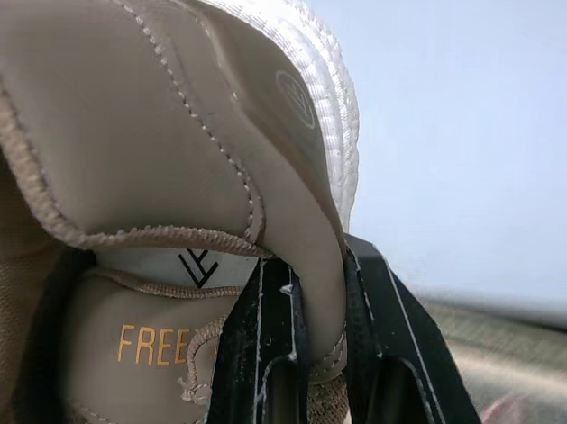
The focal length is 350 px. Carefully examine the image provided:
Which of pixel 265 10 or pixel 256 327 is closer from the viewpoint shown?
pixel 256 327

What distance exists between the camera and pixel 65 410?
0.312ft

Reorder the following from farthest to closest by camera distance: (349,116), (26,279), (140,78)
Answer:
(349,116) > (26,279) > (140,78)

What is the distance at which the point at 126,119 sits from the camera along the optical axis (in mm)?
59

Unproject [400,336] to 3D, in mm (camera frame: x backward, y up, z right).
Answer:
(-64, -23, 21)

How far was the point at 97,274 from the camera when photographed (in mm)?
108

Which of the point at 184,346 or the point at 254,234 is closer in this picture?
the point at 254,234

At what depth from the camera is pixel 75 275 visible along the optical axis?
106 mm

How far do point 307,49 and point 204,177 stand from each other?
7.6cm

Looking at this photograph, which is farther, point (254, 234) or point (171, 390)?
point (171, 390)

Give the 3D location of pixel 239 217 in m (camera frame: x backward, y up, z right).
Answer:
(-0.067, -0.001, -0.008)

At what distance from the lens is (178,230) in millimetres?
65

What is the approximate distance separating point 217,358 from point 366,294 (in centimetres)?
3.0

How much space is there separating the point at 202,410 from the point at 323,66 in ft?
0.366

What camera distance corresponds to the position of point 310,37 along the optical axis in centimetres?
11.7

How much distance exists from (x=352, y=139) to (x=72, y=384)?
0.382 ft

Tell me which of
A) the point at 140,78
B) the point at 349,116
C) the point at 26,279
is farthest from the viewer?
the point at 349,116

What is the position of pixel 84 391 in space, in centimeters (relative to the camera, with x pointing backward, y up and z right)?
(-9.5, -4.9, -5.5)

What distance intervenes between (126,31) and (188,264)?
0.265 feet

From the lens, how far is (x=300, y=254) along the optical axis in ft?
0.236

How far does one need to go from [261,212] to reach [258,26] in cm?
7.7

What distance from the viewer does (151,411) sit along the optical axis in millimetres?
93

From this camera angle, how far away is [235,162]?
0.064m
